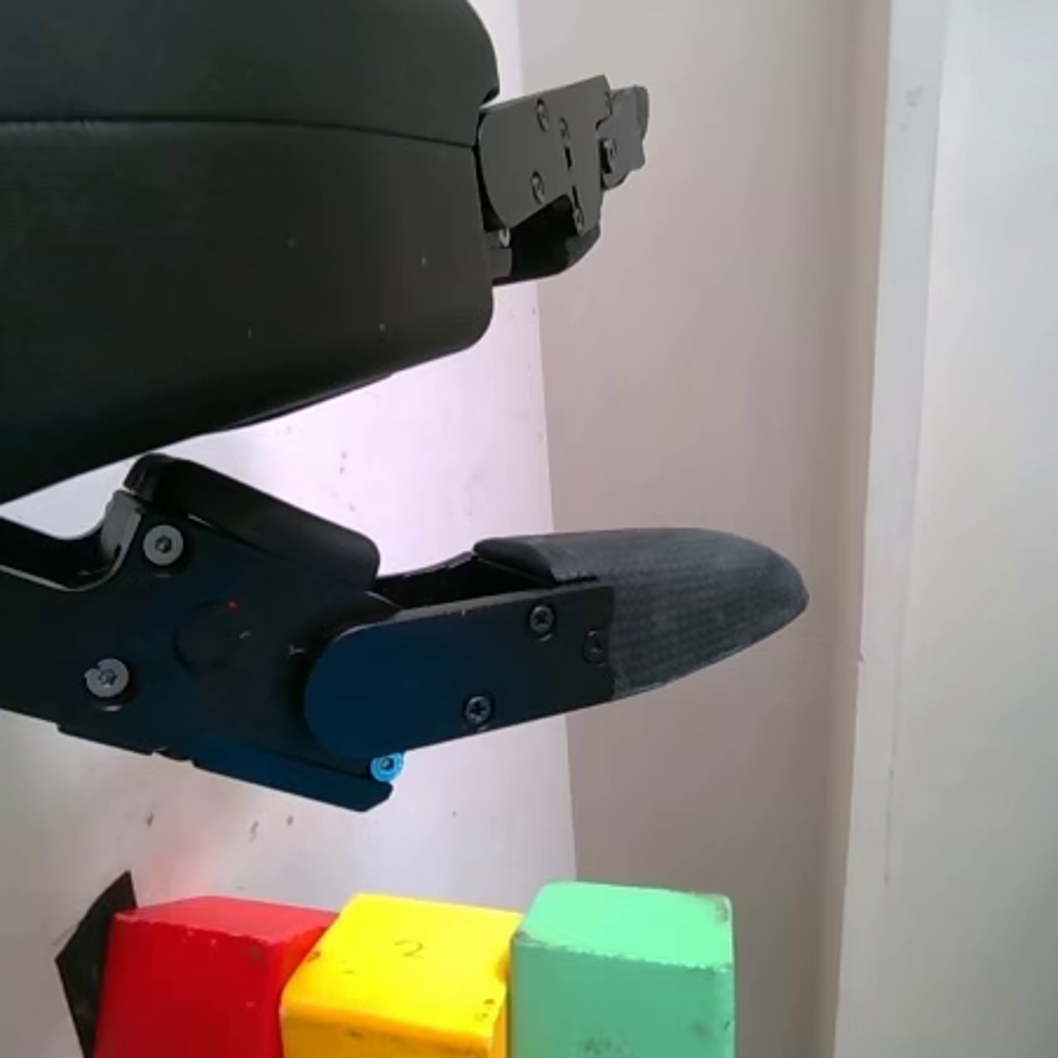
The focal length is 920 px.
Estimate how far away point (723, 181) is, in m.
0.511
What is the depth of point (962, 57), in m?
0.563
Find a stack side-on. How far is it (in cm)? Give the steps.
Position in the image: (395, 1005)
Endpoints: (102, 997), (733, 997)
Apparent size = 733 - 102 = 631 px
Physical size ~ 13.4 cm
Depth = focal length * physical size / apparent size = 920 * 13.4 / 631 = 19.5 cm
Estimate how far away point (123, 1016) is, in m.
0.201
